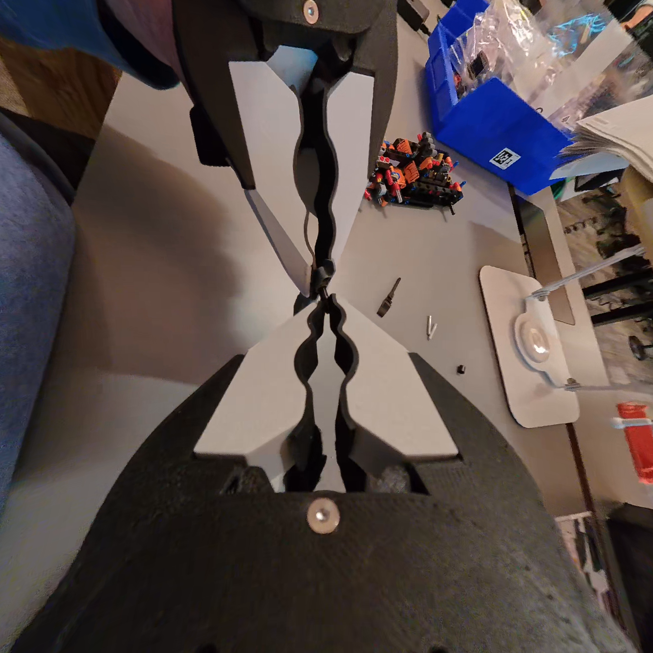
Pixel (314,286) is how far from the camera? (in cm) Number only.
15.6

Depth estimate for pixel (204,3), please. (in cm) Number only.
8.8

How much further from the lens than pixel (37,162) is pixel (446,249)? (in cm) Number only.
17.6

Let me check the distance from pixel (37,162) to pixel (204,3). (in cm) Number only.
20.7

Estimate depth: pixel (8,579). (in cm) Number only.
13.4

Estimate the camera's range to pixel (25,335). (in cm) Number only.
13.1

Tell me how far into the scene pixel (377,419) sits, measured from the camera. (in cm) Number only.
7.2

